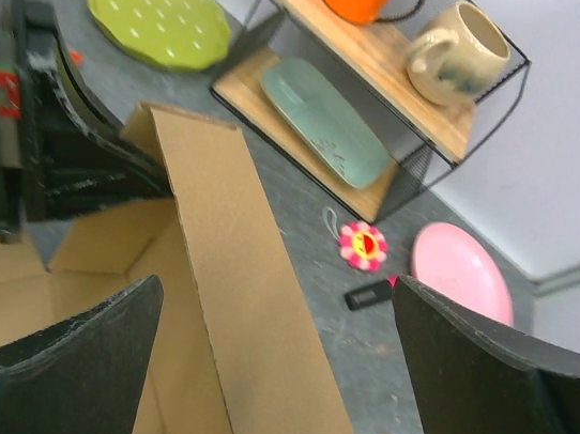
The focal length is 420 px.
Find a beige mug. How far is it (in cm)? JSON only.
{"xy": [458, 56], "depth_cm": 43.4}
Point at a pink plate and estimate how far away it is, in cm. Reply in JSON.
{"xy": [451, 263], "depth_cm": 64.8}
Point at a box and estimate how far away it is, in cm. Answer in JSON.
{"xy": [242, 405], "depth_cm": 15.9}
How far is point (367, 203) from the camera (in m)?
0.599
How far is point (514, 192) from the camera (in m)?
0.702
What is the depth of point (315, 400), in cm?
18.1
